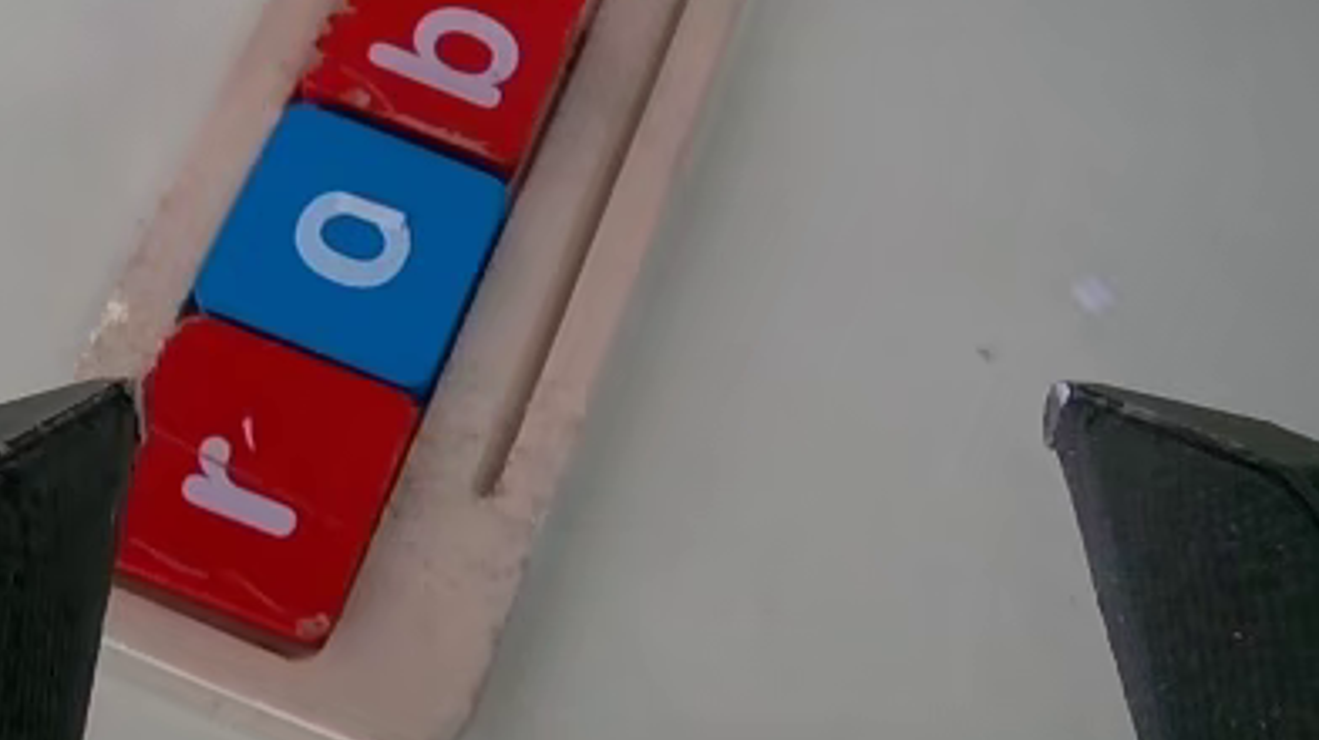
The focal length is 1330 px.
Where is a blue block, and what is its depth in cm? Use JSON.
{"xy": [354, 243], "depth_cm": 16.3}
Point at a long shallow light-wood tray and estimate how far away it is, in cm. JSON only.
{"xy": [391, 681], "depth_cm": 15.0}
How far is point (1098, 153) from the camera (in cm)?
18.9
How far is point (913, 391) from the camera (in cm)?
17.4
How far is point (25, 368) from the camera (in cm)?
16.4
